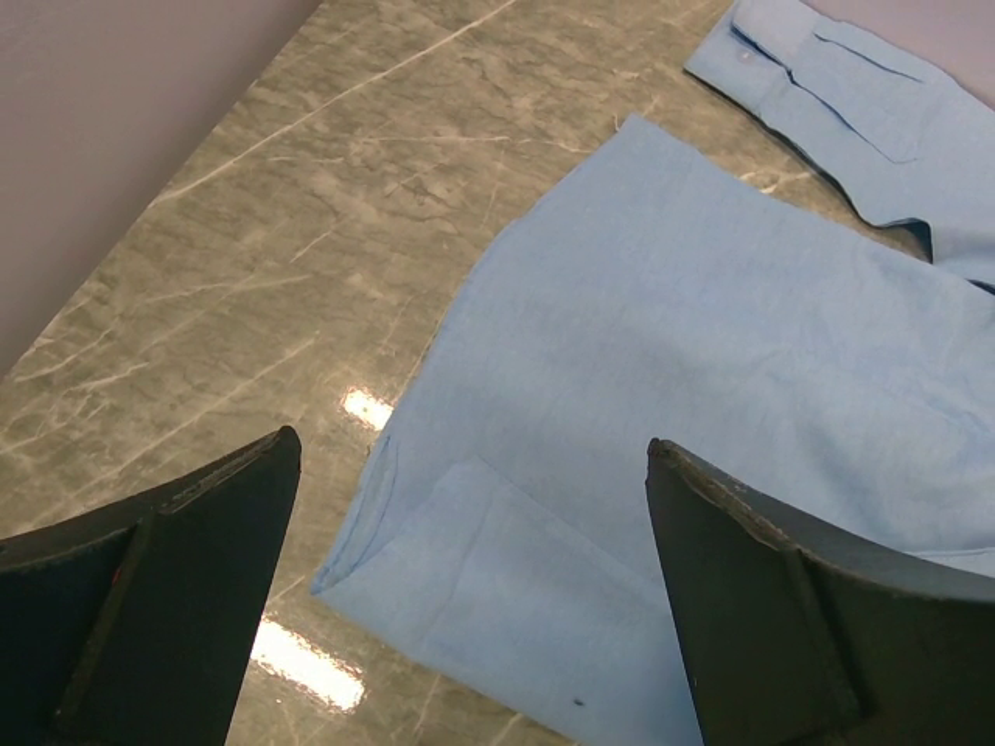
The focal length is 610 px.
Counting only the direction the gripper points, the blue cloth located at (879, 117) is ahead of the jaw tips by 32.9 cm.
Relative to the jaws, the side-to-side position of the blue cloth located at (879, 117) is 27.0 cm right.
